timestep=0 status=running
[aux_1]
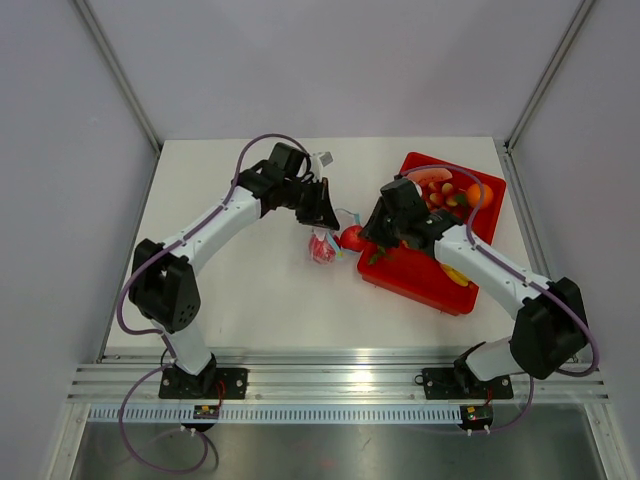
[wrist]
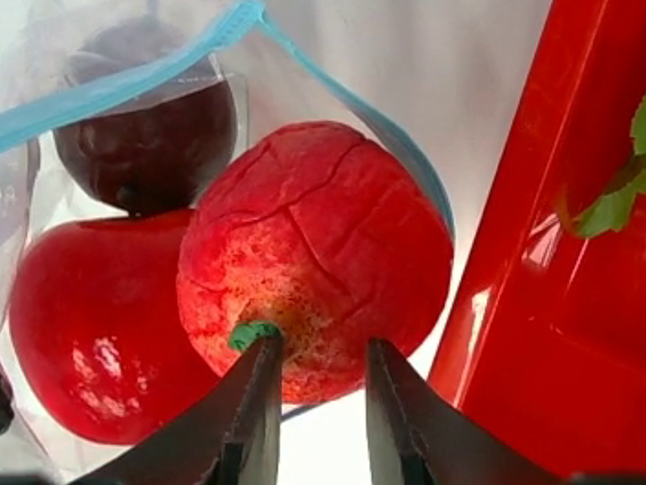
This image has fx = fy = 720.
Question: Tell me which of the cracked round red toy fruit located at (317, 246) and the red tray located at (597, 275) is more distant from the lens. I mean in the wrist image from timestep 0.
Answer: The red tray.

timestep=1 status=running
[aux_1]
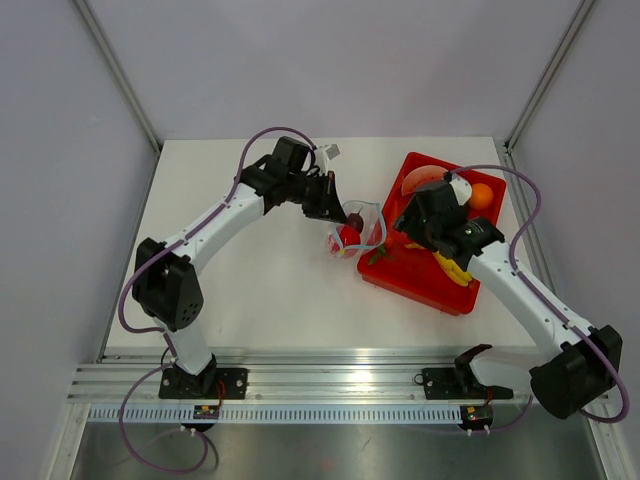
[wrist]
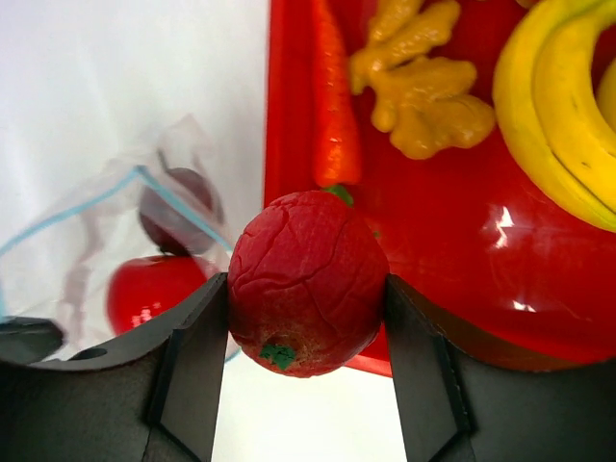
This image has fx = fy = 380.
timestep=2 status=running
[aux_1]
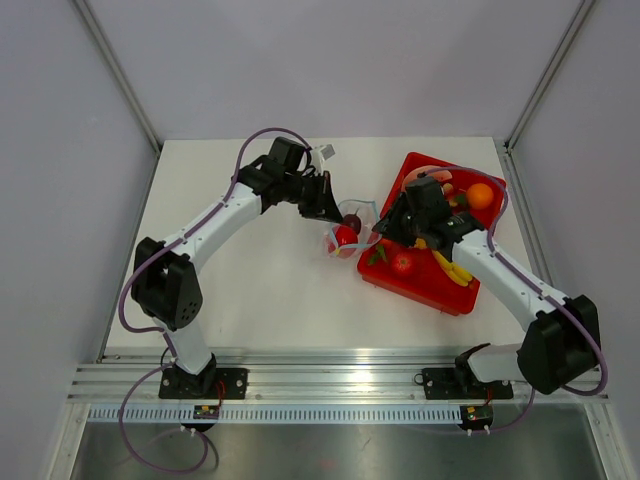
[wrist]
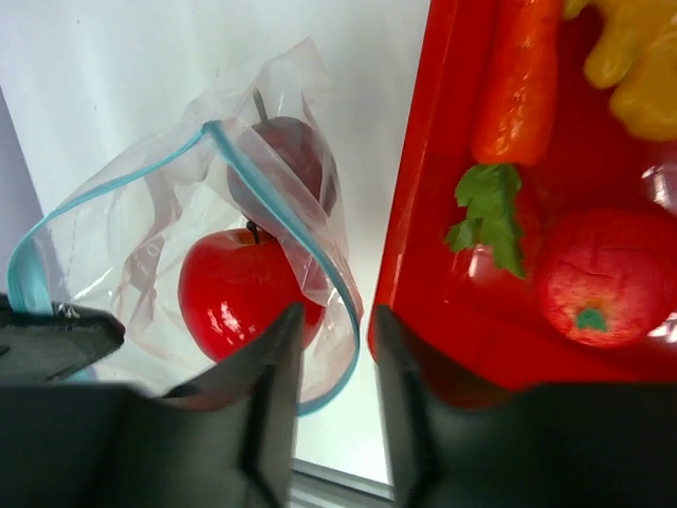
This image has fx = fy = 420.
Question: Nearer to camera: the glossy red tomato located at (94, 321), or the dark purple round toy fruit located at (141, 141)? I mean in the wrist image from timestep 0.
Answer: The glossy red tomato.

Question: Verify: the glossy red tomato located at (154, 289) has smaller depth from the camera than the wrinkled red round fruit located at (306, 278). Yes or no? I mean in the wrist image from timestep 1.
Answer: No.

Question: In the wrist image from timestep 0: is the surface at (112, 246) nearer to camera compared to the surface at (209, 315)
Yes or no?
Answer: No.

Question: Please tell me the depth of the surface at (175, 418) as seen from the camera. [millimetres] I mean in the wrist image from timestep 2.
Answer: Roughly 41 millimeters.

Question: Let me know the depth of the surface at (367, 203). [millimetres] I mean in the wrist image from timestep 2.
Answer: Roughly 311 millimeters.

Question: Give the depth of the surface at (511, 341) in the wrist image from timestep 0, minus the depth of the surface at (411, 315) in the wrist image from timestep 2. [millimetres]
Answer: -37 millimeters.

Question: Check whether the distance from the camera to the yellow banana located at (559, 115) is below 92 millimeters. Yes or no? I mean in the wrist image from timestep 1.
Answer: No.

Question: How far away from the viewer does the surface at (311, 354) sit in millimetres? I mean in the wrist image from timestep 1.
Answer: Roughly 122 millimeters.

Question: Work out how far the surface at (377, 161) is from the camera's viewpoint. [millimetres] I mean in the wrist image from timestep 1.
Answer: Roughly 310 millimeters.

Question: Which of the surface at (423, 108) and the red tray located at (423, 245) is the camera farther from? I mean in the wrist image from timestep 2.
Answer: The red tray located at (423, 245).

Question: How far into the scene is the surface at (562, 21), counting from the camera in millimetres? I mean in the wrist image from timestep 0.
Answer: Roughly 170 millimeters.

